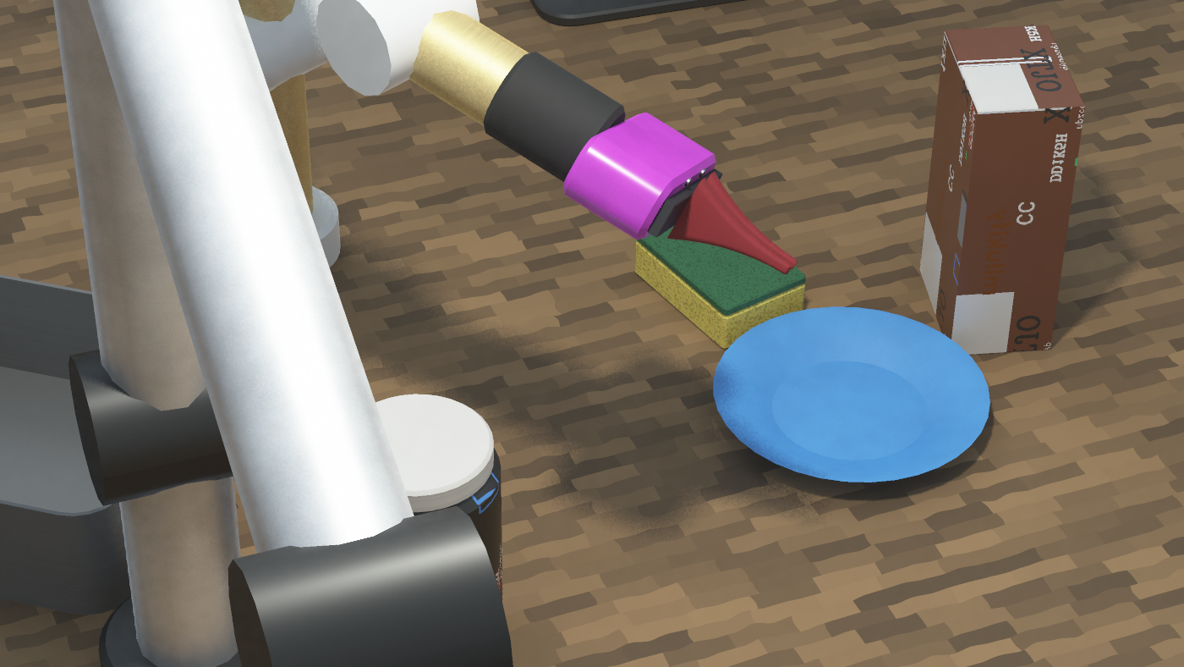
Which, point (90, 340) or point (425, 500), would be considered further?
point (90, 340)

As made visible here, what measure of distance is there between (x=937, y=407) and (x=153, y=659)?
0.514 meters

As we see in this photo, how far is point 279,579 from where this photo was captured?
956 millimetres

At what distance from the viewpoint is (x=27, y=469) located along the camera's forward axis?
64.73 inches

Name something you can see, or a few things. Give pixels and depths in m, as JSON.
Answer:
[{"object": "box", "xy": [1000, 187], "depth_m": 1.664}]

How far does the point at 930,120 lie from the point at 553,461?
0.455m

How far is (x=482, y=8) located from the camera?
206.5cm

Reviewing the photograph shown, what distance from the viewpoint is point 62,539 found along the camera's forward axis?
1517mm

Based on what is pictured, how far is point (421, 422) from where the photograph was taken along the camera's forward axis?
1.469 meters

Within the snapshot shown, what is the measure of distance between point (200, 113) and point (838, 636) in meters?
0.612

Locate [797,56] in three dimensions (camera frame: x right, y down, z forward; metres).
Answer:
(0.150, -0.202, 2.017)

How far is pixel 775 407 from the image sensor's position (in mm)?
1695

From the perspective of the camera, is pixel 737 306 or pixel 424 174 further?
pixel 424 174

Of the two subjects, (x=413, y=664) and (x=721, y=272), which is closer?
(x=413, y=664)

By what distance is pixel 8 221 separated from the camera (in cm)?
184.6

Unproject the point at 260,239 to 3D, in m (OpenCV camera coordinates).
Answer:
(-0.125, -0.035, 1.040)

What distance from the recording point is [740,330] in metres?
1.742

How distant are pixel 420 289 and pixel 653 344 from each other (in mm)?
160
